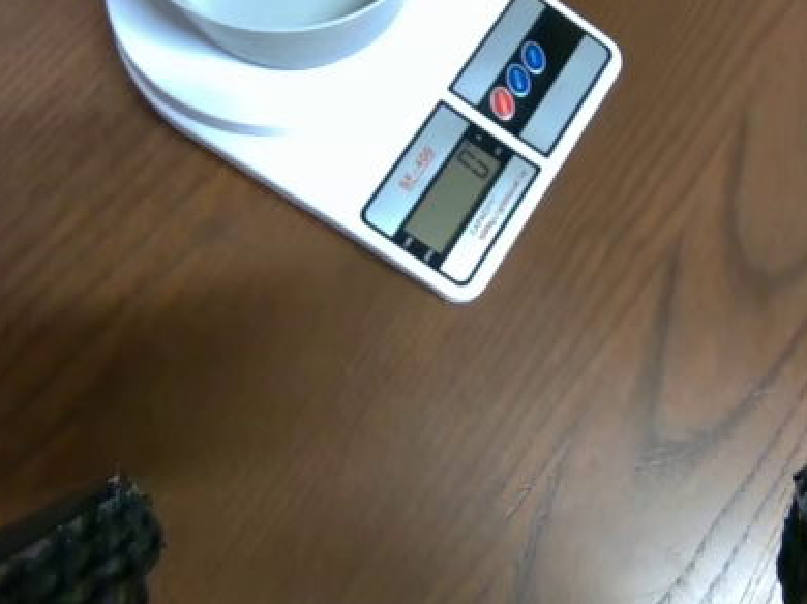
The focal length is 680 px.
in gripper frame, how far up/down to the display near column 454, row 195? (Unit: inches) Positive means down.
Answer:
1
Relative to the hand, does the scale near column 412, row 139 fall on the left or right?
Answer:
left
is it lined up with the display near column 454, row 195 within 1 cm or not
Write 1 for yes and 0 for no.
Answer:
0
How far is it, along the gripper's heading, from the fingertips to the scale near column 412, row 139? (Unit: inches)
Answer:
9
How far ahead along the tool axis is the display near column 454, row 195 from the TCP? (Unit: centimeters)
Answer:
22
